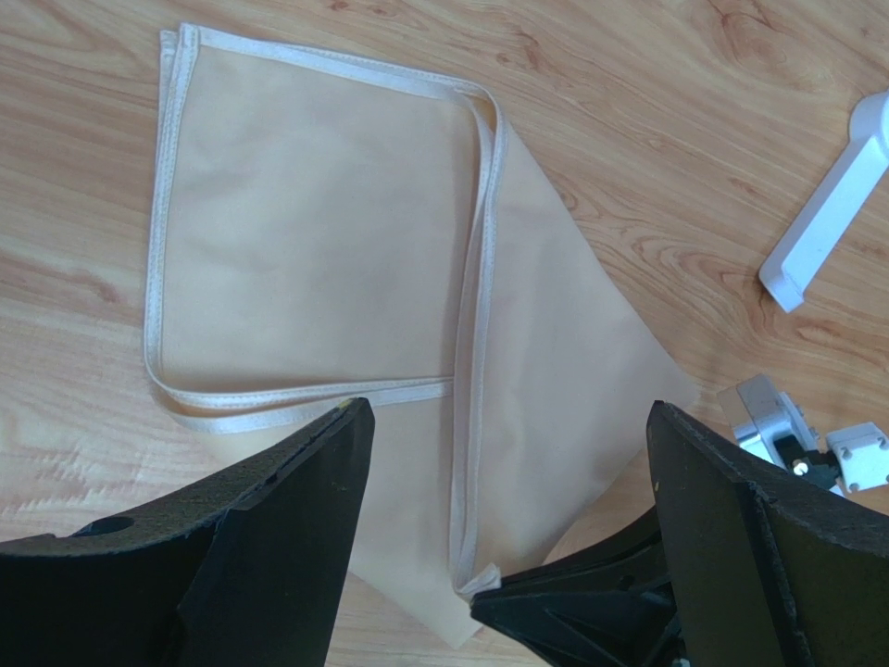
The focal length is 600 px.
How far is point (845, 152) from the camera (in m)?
0.47
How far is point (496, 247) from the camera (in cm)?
36.2
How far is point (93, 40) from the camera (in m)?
0.28
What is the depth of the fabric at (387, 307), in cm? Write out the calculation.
Physical span ≈ 33.4 cm
Opposite edges: (160, 94), (592, 500)
Span in pixels = √((592 − 160)² + (500 − 94)²) = 593 px
Distance from the camera = focal length × physical span / span in pixels = 600 × 33.4 / 593 = 33.8 cm
